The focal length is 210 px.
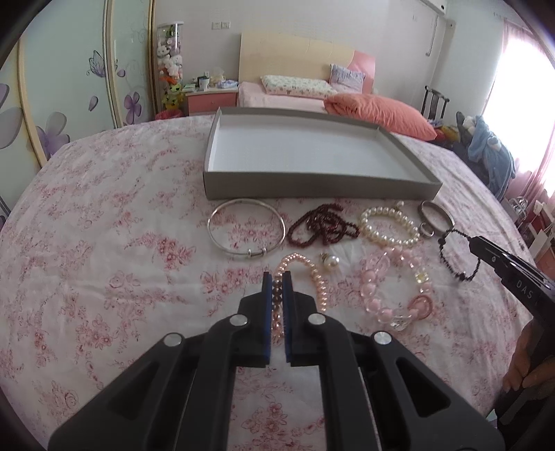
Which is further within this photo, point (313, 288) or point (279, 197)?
point (279, 197)

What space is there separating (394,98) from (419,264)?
9.742ft

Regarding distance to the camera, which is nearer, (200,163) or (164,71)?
(200,163)

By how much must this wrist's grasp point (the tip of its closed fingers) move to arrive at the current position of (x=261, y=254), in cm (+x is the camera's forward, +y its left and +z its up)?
(4.4, 1.2, 1.1)

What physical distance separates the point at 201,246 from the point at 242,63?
211.7 cm

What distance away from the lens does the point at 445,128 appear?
157.0 centimetres

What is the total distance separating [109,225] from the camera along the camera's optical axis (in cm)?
17.2

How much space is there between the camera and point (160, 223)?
0.184 metres

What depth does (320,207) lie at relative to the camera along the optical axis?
215 mm

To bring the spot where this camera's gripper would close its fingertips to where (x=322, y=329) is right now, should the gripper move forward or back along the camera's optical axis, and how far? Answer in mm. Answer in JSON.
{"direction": "back", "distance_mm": 65}

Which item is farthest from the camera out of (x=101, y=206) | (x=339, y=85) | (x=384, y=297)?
(x=339, y=85)

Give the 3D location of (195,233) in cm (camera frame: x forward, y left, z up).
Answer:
(18.1, 7.3, -0.6)

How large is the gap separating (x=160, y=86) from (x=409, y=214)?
2234 mm

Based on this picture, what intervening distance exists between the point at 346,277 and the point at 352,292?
0.015 metres

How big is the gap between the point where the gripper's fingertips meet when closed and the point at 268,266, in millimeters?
38

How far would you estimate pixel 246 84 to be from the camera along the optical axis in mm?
1678

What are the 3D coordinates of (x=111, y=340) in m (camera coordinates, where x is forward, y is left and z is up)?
(0.105, 0.122, -0.084)

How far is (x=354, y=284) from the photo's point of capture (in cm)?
16.6

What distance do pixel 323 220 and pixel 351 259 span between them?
4.8cm

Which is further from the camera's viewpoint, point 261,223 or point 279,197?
point 279,197

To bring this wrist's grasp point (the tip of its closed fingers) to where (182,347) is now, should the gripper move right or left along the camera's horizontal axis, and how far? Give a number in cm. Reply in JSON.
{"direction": "left", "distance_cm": 3.0}

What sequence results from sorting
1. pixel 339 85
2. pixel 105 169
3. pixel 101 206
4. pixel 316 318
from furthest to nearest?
pixel 339 85
pixel 105 169
pixel 101 206
pixel 316 318

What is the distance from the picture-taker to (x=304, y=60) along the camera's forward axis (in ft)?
5.394

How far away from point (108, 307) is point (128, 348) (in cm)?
3.9

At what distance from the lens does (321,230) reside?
0.639 feet

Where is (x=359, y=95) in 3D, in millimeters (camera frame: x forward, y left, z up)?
(1161, -558, 884)

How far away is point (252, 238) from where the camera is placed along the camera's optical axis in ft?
0.609
